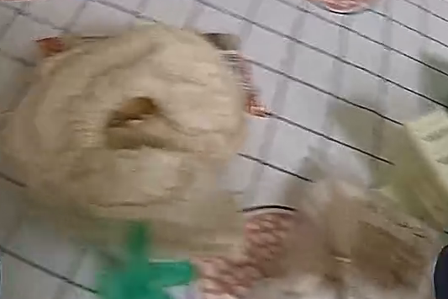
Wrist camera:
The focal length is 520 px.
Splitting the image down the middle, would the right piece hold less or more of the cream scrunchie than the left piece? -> less
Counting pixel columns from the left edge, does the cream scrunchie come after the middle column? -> no
